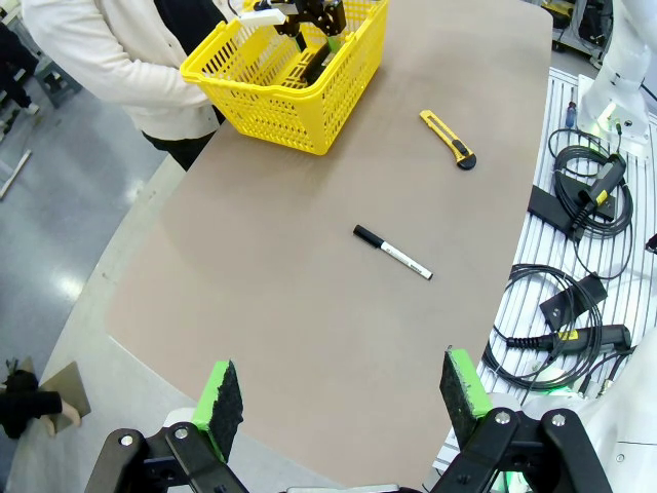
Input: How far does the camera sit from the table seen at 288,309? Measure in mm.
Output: Somewhere near 538 millimeters.
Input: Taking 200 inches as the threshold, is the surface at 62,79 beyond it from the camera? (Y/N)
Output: N.
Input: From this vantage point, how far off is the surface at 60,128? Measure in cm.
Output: Around 232.5 centimeters.
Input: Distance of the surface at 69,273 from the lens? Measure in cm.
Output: Its depth is about 174.3 centimeters.
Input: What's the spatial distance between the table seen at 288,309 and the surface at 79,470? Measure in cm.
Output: Around 166.8 centimeters.
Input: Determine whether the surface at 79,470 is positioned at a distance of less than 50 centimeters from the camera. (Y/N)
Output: N.
